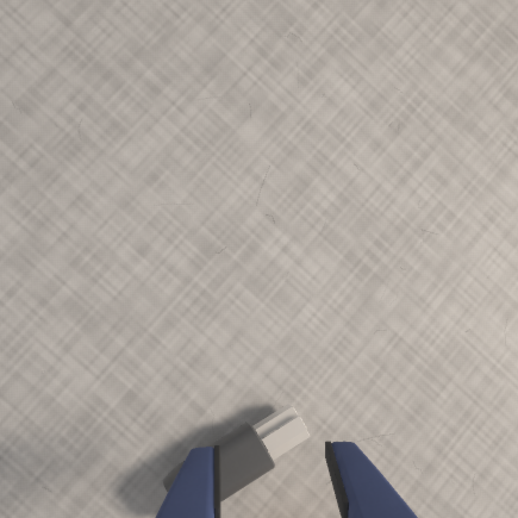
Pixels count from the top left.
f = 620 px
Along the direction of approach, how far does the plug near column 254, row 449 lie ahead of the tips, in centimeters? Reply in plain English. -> Looking down the gripper's axis, the fingertips are behind the plug near column 254, row 449 by 2.6 centimeters.
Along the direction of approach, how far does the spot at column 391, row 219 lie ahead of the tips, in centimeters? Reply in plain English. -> Looking down the gripper's axis, the fingertips are behind the spot at column 391, row 219 by 7.6 centimeters.
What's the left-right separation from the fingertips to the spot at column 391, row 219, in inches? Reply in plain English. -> I need to move sideways to line up with the spot at column 391, row 219, and the move is 1.9 inches to the right.
